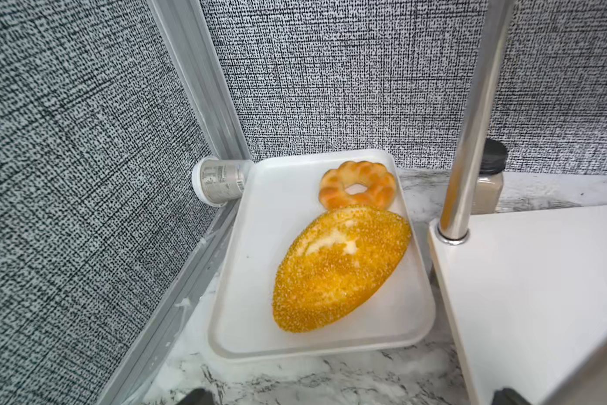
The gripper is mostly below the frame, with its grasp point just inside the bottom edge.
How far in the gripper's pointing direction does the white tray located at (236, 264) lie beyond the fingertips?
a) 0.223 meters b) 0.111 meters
a

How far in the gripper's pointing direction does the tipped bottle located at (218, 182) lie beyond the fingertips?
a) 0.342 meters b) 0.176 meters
a

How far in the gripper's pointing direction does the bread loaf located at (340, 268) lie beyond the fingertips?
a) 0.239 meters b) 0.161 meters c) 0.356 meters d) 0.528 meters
b

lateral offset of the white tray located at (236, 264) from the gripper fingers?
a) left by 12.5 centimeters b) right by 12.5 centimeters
a

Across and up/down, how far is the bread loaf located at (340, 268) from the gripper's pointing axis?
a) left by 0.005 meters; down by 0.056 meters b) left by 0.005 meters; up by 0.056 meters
a

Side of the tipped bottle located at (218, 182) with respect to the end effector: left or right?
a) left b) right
a

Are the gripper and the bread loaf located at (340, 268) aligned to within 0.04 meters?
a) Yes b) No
b

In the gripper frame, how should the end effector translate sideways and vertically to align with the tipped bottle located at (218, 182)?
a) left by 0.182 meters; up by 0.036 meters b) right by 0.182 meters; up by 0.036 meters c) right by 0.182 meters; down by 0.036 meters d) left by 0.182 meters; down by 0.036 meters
d

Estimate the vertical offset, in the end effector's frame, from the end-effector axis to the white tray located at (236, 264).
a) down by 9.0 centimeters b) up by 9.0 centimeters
a

